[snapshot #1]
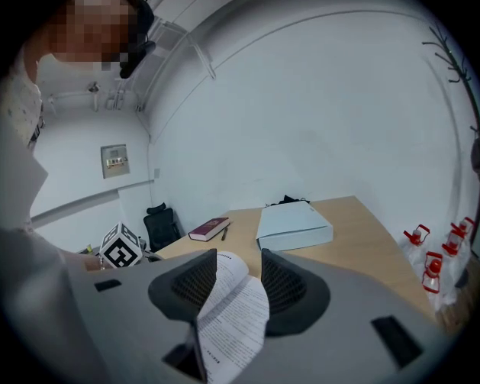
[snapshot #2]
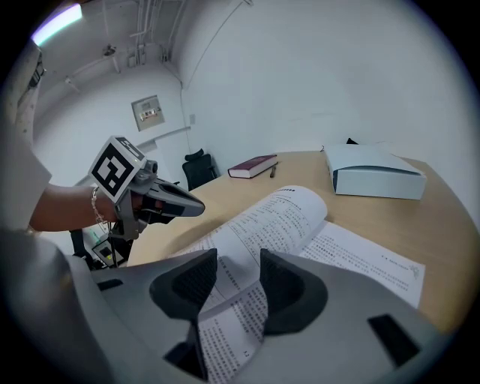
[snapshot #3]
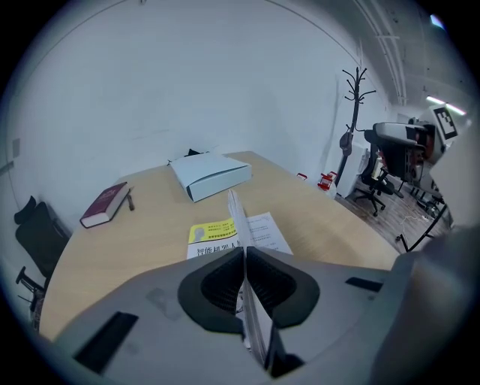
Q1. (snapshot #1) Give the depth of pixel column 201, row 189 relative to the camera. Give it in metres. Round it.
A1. 1.2 m.

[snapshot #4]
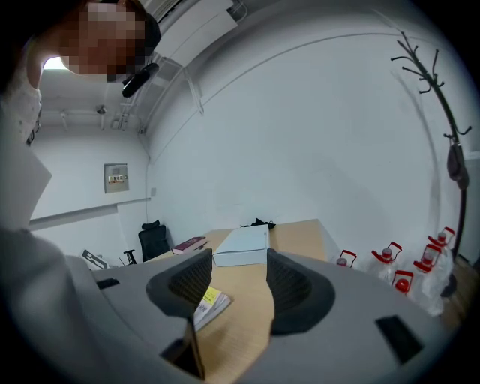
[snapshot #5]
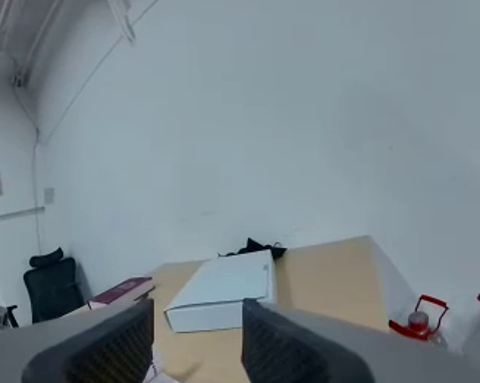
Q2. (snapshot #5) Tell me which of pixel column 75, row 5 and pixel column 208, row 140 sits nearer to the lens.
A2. Pixel column 208, row 140.

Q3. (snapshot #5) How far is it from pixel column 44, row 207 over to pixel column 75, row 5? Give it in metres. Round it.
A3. 1.9 m.

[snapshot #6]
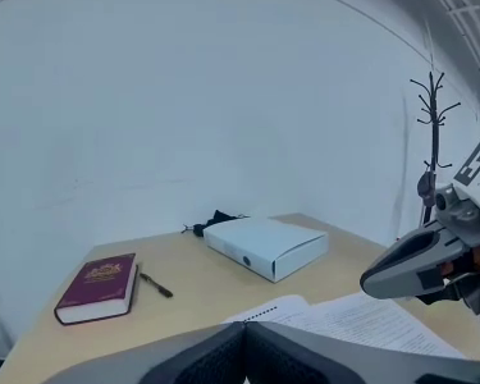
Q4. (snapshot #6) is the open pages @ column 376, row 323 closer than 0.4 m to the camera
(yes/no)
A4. Yes.

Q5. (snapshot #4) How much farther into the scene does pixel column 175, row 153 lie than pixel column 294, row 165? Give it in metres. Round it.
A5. 0.7 m.

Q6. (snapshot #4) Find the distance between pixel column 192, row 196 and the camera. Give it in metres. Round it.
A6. 1.3 m.

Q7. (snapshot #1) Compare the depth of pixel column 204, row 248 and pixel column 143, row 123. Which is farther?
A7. Pixel column 143, row 123.

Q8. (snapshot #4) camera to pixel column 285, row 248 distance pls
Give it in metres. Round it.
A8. 0.4 m.

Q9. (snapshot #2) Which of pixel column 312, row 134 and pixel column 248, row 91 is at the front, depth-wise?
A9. Pixel column 312, row 134.

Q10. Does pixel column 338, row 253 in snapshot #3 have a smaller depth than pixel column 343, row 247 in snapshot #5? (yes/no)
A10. Yes.

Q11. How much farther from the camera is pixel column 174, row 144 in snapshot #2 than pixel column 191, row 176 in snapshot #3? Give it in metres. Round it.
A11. 1.4 m.

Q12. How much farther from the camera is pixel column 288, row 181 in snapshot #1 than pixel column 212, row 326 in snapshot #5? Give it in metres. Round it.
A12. 0.3 m.

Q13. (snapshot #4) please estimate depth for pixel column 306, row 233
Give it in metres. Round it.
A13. 0.5 m.

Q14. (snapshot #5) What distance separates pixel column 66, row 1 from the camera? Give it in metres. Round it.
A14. 1.1 m.

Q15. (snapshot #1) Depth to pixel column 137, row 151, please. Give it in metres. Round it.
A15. 1.6 m.

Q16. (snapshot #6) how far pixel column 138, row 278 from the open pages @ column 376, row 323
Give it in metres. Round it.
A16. 0.5 m.

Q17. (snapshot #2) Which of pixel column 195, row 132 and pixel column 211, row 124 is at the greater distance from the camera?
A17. Pixel column 195, row 132.

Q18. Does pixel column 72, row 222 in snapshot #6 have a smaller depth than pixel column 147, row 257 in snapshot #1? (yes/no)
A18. No.

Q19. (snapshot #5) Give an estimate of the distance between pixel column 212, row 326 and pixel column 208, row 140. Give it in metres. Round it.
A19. 0.7 m.

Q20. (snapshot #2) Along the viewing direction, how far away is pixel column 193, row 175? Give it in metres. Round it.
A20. 1.7 m.

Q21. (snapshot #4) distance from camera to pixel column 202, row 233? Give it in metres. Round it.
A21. 1.3 m.

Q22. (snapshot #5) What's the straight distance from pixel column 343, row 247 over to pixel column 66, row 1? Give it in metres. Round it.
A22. 2.5 m.

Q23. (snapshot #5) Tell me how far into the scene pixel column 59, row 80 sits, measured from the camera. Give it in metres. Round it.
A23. 1.4 m.

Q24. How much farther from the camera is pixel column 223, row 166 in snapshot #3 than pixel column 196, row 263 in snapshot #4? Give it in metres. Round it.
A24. 0.3 m.

